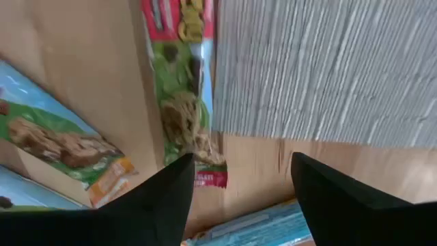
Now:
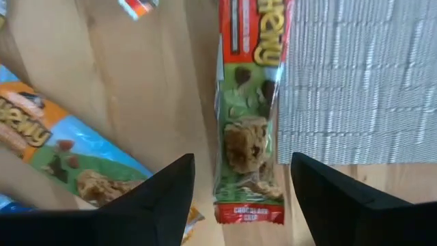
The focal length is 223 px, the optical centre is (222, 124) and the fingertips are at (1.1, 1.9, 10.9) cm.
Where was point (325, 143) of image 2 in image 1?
[257, 115]
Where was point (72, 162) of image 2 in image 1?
[1, 108]
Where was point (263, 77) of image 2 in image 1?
[189, 54]
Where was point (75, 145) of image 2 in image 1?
[5, 92]
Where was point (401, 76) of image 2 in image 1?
[331, 61]
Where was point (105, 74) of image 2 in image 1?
[39, 22]
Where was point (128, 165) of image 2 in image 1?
[64, 116]
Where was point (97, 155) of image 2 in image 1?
[29, 103]
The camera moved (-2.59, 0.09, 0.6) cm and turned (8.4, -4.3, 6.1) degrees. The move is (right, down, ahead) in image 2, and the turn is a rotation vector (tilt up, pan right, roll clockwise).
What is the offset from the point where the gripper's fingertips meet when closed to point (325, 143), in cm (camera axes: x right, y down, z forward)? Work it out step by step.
Same point in image 1: (257, 115)
Lens distortion: small
Without the rotation = (257, 115) rotated by (-8.4, 4.3, -6.1) degrees = (275, 143)
Disparity in x = 275 - 325 = -50 px
Pixels from centre = 275 - 222 = 53 px
Depth = (focal length * move right - pixels from centre * move ahead) / disparity = (223 * (-2.59) - 53 * 0.6) / (-50) = (-577.57 - 31.8) / (-50) = -609.37 / (-50) = 12.2 cm
Right of the camera = (x - centre x) * depth / focal length = (325 - 222) * 12.2 / 223 = 5.6 cm
Down from the camera = (y - centre y) * depth / focal length = (143 - 124) * 12.2 / 223 = 1.0 cm
From the fingertips = (right, down, depth) - fingertips = (5.6, 1.0, 12.2) - (1.1, 1.9, 10.9) = (4.5, -0.9, 1.3) cm
If I closed now, would that point be between the fingertips? maybe
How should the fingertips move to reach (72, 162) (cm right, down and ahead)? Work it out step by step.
Same point in image 1: (1, 108)
Lens distortion: small
Without the rotation = (1, 108) rotated by (-8.4, 4.3, -6.1) degrees = (32, 162)
Disparity in x = 32 - 72 = -40 px
Pixels from centre = 32 - 222 = -190 px
Depth = (focal length * move right - pixels from centre * move ahead) / disparity = (223 * (-2.59) - (-190) * 0.6) / (-40) = (-577.57 - (-114)) / (-40) = -463.57 / (-40) = 11.6 cm
Right of the camera = (x - centre x) * depth / focal length = (72 - 222) * 11.6 / 223 = -7.8 cm
Down from the camera = (y - centre y) * depth / focal length = (162 - 124) * 11.6 / 223 = 2.0 cm
From the fingertips = (right, down, depth) - fingertips = (-7.8, 2.0, 11.6) - (1.1, 1.9, 10.9) = (-8.9, 0.1, 0.7) cm
If I closed now, would that point be between the fingertips? no
